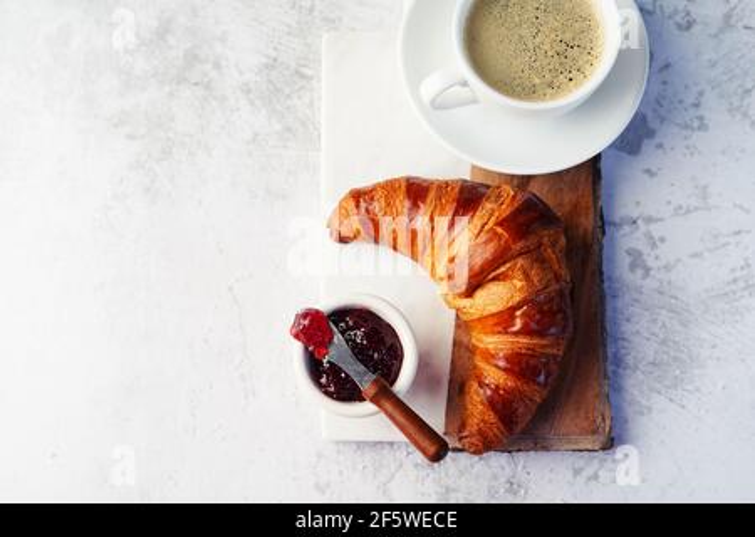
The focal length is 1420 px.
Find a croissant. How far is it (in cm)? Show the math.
Location: (480, 286)
Edges: (420, 178), (541, 400)
Size in the image = sqrt((541 - 420)**2 + (400 - 178)**2) = 253 px
Actual size ~ 14.7 cm
Distance from the camera = focal length * actual size / size in the image = 1420 * 14.7 / 253 = 82.5 cm
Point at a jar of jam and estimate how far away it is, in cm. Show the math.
Location: (366, 346)
Edges: (297, 371), (410, 331)
Size in the image = sqrt((410 - 297)**2 + (371 - 331)**2) = 120 px
Actual size ~ 7.1 cm
Distance from the camera = focal length * actual size / size in the image = 1420 * 7.1 / 120 = 84.0 cm
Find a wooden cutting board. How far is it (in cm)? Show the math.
Location: (588, 343)
Edges: (554, 450), (571, 168)
Size in the image = sqrt((571 - 554)**2 + (450 - 168)**2) = 283 px
Actual size ~ 17.2 cm
Distance from the camera = focal length * actual size / size in the image = 1420 * 17.2 / 283 = 86.3 cm
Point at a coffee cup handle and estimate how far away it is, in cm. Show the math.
Location: (447, 89)
Edges: (420, 88), (473, 93)
Size in the image = sqrt((473 - 420)**2 + (93 - 88)**2) = 53 px
Actual size ~ 3.0 cm
Distance from the camera = focal length * actual size / size in the image = 1420 * 3.0 / 53 = 80.4 cm
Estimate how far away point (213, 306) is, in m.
0.911
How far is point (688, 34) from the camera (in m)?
0.903
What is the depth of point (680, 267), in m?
0.894
